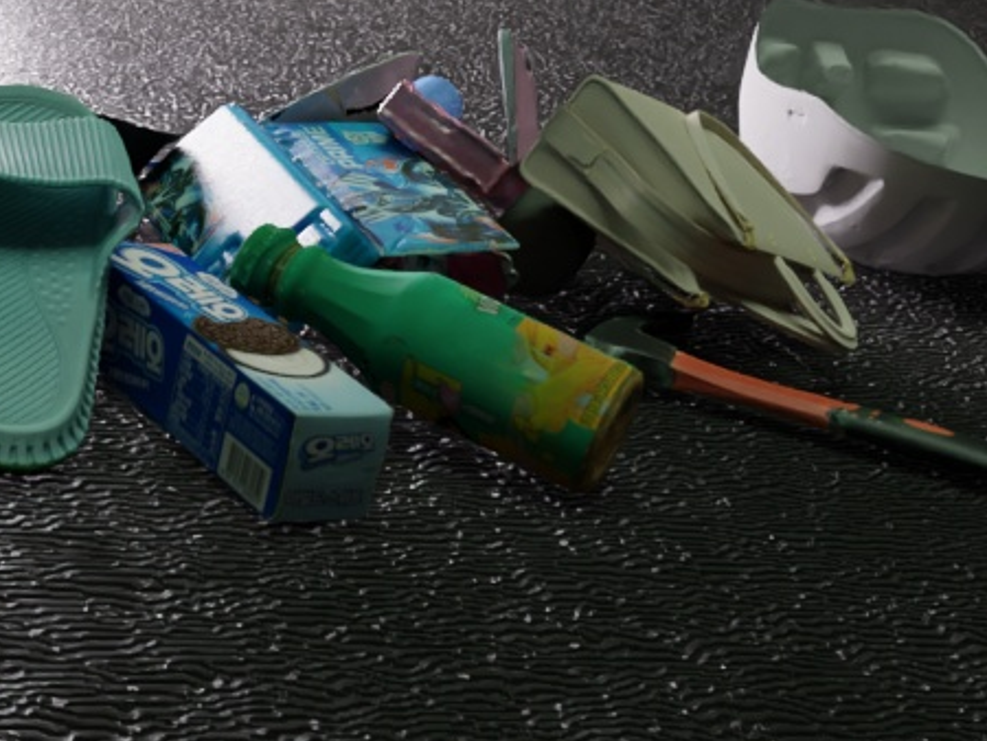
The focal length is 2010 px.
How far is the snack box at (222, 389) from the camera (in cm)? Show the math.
Opposite edges: (107, 283), (375, 495)
Actual size ~ 16.5 cm
Size in the image = sqrt((375 - 107)**2 + (495 - 283)**2) = 342 px
Depth = focal length * actual size / size in the image = 2010 * 16.5 / 342 = 97.0 cm
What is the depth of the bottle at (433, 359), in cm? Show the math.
Opposite edges: (235, 252), (621, 442)
Actual size ~ 21.4 cm
Size in the image = sqrt((621 - 235)**2 + (442 - 252)**2) = 430 px
Depth = focal length * actual size / size in the image = 2010 * 21.4 / 430 = 100.0 cm
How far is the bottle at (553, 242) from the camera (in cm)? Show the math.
Opposite edges: (570, 212), (513, 293)
Actual size ~ 6.4 cm
Size in the image = sqrt((570 - 513)**2 + (293 - 212)**2) = 99 px
Depth = focal length * actual size / size in the image = 2010 * 6.4 / 99 = 129.9 cm
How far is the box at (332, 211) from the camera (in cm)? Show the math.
Opposite edges: (147, 210), (517, 242)
Actual size ~ 21.6 cm
Size in the image = sqrt((517 - 147)**2 + (242 - 210)**2) = 371 px
Depth = focal length * actual size / size in the image = 2010 * 21.6 / 371 = 117.0 cm
